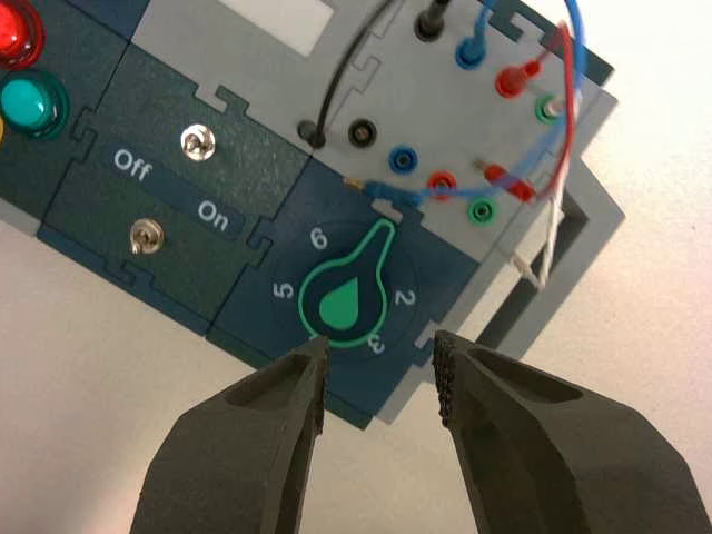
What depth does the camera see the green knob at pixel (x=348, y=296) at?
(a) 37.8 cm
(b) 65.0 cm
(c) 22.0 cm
(c)
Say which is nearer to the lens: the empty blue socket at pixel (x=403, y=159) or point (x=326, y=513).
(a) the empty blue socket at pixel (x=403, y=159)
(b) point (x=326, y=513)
(a)
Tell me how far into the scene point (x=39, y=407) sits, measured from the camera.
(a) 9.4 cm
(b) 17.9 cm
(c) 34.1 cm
(c)
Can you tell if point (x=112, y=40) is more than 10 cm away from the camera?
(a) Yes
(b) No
(a)
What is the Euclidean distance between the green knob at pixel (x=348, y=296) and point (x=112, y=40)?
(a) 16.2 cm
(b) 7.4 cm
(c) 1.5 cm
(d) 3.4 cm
(a)
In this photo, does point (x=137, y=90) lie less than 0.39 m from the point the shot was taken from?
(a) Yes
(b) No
(a)
